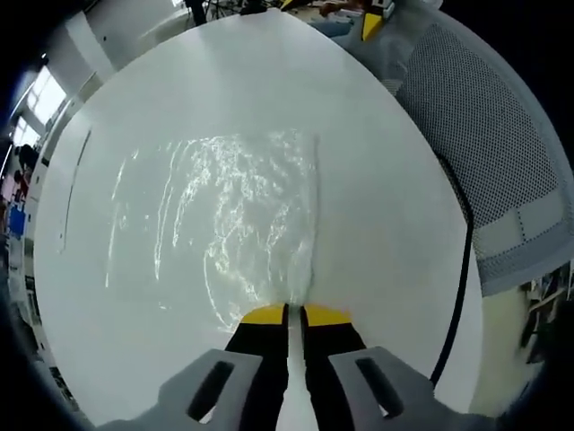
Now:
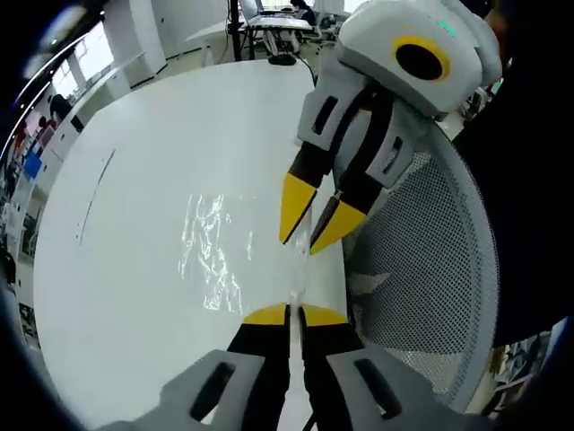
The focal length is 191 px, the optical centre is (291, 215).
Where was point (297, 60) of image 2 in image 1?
[271, 7]
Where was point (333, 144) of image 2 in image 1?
moved
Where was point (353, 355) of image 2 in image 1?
on the gripper
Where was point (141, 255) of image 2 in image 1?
[141, 194]
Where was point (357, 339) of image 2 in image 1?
on the gripper
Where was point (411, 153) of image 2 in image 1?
moved
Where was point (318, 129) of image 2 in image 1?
moved
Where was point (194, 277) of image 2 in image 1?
[235, 177]
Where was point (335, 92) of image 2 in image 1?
moved
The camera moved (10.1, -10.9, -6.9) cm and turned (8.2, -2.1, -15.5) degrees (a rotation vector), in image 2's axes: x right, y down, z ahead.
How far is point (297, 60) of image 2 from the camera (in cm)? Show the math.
In image 1: (271, 7)
Lens distortion: too large to triangulate
Depth by eye: about 53.7 cm
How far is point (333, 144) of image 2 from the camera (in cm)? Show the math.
In image 1: it moved, so can't triangulate
Depth by eye: about 11.9 cm
